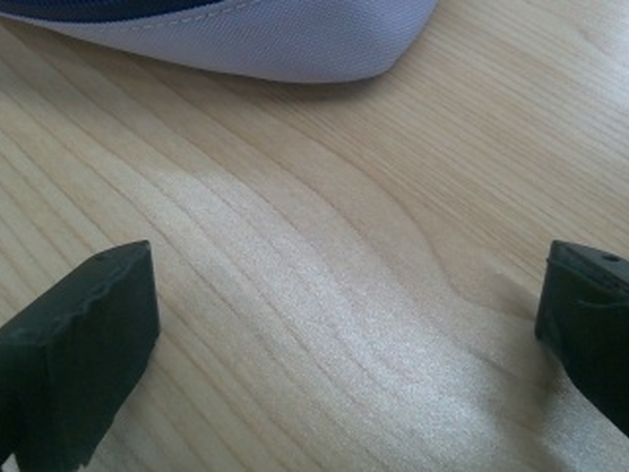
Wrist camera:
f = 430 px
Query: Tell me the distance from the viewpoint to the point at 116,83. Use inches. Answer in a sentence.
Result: The distance from the camera to the point at 116,83 is 5.3 in.
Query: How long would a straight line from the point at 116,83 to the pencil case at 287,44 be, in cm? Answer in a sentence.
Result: The direct distance between the point at 116,83 and the pencil case at 287,44 works out to 6.0 cm.
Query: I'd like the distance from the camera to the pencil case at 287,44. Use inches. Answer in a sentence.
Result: Measured from the camera, the pencil case at 287,44 is 4.4 in away.
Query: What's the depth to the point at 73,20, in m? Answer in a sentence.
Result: From the lens, the point at 73,20 is about 0.109 m away.
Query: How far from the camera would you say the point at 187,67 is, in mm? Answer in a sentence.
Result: Relative to the camera, the point at 187,67 sits at a depth of 138 mm.
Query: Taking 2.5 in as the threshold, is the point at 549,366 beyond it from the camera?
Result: Yes
